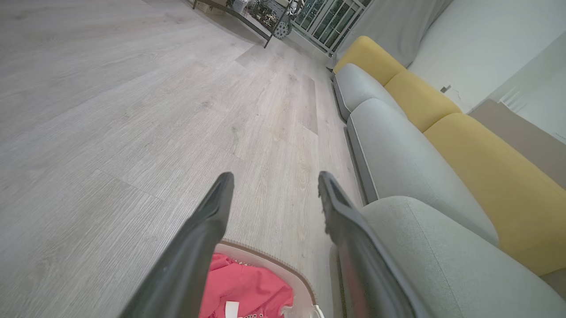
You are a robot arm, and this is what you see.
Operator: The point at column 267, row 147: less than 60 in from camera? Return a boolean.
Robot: True
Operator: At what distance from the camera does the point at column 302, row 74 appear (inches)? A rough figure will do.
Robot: I'd say 93 in.
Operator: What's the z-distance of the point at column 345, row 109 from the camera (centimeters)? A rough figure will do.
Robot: Estimated at 200 cm.
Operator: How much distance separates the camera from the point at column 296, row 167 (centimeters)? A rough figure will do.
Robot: I'd say 106 cm.
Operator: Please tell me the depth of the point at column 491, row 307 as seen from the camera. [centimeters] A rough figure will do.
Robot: 42 cm from the camera.
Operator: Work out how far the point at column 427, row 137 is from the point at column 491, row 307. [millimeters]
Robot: About 1664 mm.
